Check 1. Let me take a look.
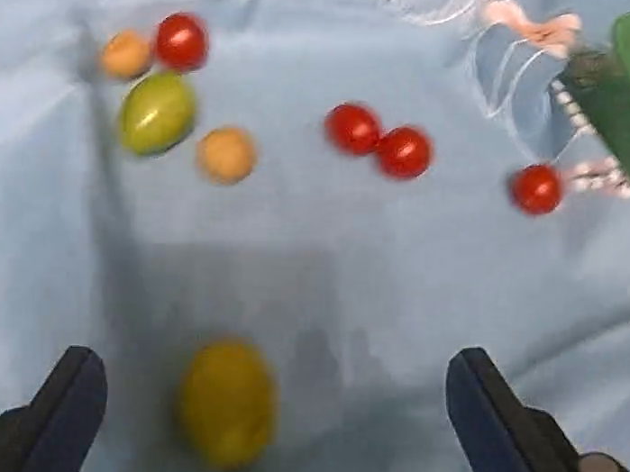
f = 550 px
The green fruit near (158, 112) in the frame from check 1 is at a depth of 24.9 cm.
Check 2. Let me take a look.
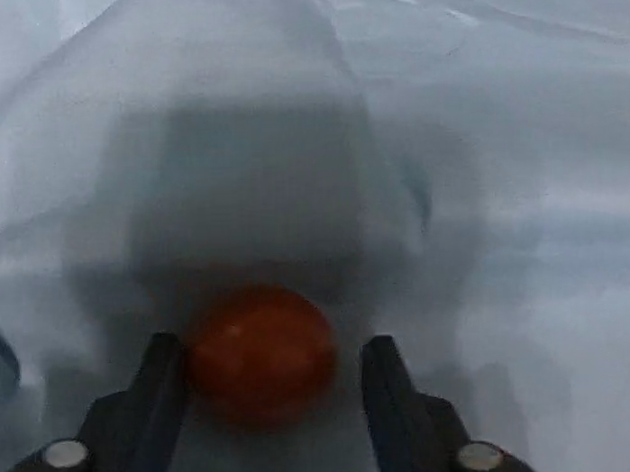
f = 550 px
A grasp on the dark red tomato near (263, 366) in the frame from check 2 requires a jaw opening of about 2.9 cm.
